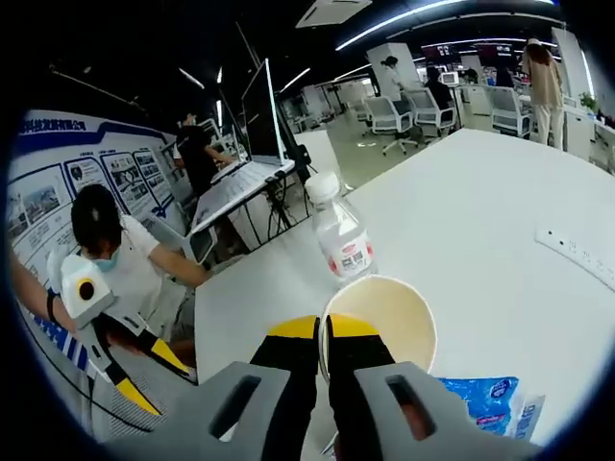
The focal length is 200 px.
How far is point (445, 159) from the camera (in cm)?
49.6
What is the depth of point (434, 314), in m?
0.20
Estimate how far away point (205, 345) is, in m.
0.27
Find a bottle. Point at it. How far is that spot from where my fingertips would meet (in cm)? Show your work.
Where the fingertips would meet: pixel (333, 306), depth ≈ 12.8 cm
Bottle: pixel (342, 237), depth ≈ 19.7 cm
Ahead = object depth - fingertip depth = 19.7 - 12.8 = 6.9 cm
Right of the fingertips ≈ 1.4 cm
Down from the fingertips ≈ -4.2 cm
Straight-line distance = sqrt(ahead^2 + right^2 + down^2) = sqrt(6.9^2 + 1.4^2 + (-4.2)^2) = 8.2 cm
